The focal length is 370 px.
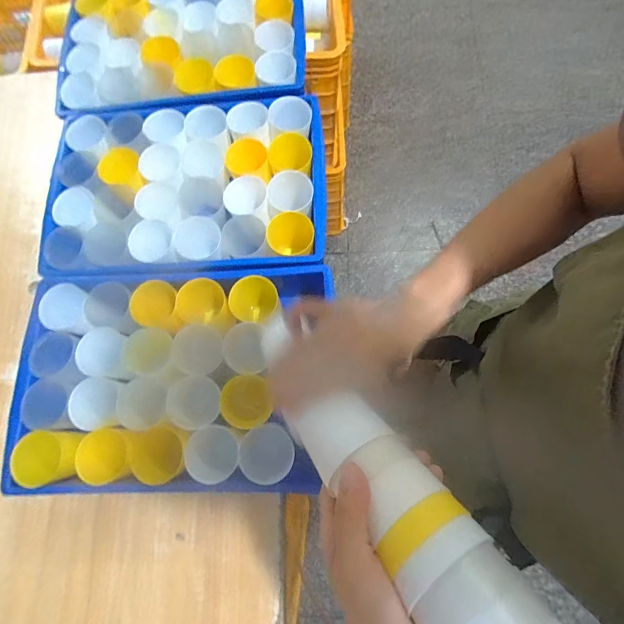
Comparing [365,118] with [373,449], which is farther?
[365,118]

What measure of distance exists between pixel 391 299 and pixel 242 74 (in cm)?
47.5

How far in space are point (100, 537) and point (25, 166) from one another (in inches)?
25.01

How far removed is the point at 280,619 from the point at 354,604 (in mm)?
361

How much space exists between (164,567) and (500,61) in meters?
1.979

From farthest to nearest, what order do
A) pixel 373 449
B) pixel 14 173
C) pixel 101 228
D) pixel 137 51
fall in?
pixel 14 173
pixel 137 51
pixel 101 228
pixel 373 449

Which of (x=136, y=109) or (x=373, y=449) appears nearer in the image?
(x=373, y=449)

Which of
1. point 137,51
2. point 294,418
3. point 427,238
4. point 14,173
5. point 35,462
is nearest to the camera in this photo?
point 294,418

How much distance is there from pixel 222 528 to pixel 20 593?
0.280 metres

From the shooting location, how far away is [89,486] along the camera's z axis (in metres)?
0.426

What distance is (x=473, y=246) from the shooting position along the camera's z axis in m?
0.346

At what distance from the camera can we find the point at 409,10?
1.642 meters

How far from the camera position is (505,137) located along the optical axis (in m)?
1.466

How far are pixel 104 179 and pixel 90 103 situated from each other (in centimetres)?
14.3

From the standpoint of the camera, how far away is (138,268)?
505 millimetres

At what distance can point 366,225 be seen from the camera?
1.451 metres

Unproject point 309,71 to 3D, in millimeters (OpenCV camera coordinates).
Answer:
(-5, -498, 773)

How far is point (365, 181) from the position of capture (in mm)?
1478

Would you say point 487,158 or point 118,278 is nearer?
point 118,278

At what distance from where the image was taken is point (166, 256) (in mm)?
508

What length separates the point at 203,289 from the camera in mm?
494

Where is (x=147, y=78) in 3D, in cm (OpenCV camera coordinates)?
(-25.6, -36.2, 57.9)

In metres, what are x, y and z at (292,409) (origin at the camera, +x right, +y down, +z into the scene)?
(-0.016, 0.078, 0.301)
